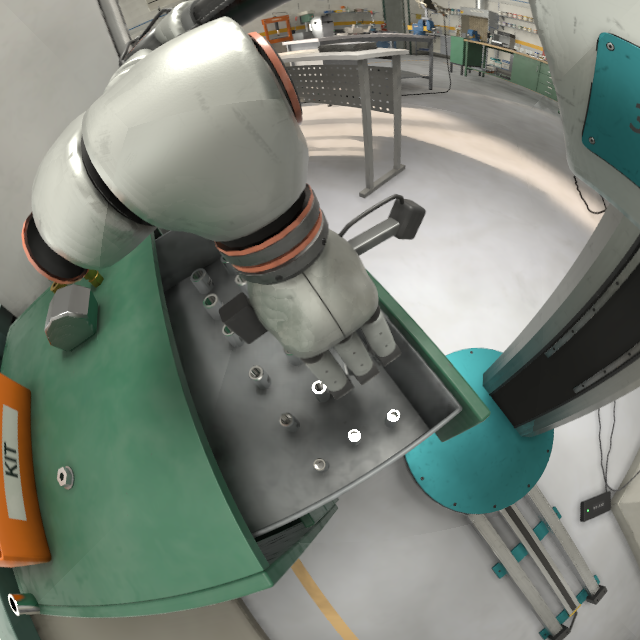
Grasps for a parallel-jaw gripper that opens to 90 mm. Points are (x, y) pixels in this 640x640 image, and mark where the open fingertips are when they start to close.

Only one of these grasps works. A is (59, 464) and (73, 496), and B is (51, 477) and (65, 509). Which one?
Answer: A

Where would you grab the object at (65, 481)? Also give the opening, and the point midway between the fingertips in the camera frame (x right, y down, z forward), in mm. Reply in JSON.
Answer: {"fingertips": [[57, 492], [77, 461]], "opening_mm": 57, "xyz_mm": [-266, 166, 180]}

